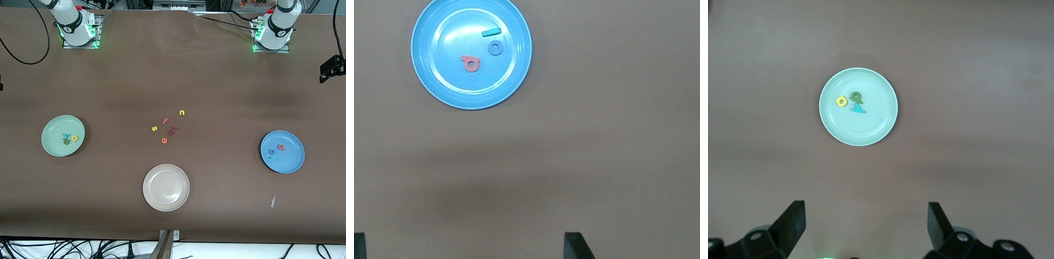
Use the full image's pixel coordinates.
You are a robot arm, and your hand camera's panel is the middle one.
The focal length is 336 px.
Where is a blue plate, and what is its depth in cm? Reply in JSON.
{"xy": [442, 80], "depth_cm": 56.9}
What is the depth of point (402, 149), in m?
0.594
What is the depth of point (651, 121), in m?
0.588
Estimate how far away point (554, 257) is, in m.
0.623
